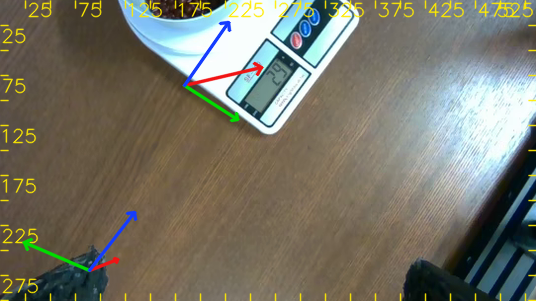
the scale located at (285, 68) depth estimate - 31.4 cm
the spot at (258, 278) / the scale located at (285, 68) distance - 21.0 cm
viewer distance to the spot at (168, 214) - 32.1 cm
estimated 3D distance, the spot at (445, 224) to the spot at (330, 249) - 12.0 cm
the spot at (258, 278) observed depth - 31.8 cm
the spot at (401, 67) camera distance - 33.5 cm
